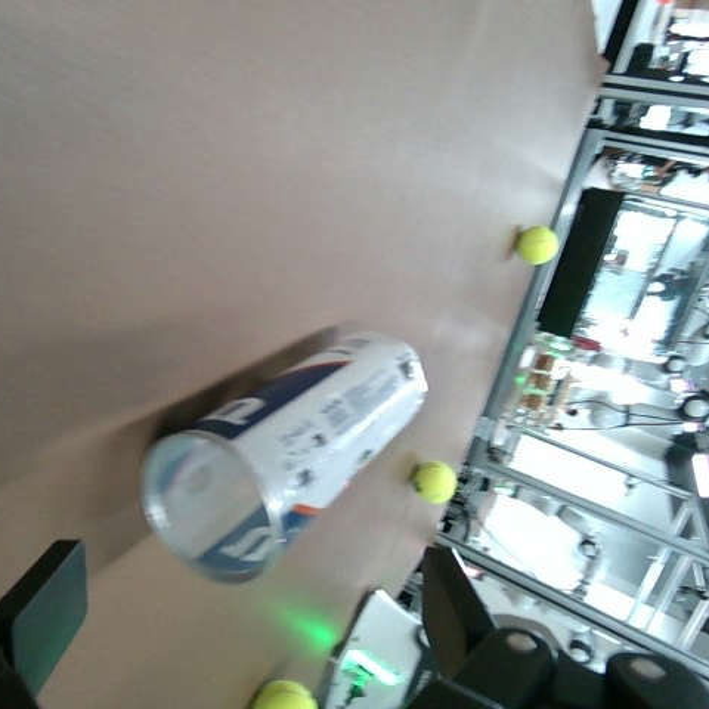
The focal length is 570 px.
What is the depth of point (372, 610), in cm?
91.2
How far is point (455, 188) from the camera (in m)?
0.566
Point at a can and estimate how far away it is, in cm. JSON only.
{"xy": [287, 451], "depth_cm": 26.1}
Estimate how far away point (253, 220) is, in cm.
27.6
